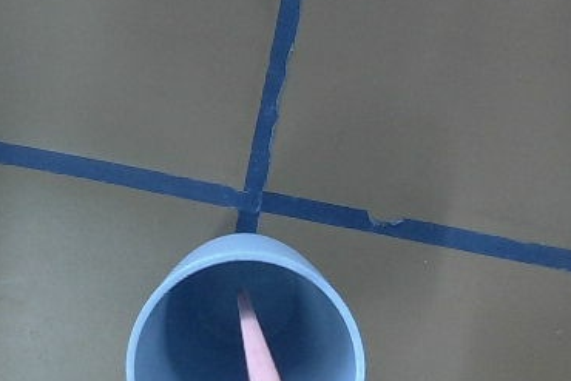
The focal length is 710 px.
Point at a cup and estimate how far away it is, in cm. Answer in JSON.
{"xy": [300, 298], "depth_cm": 32.5}
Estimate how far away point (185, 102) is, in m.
0.34
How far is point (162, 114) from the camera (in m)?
0.34
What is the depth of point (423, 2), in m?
0.33
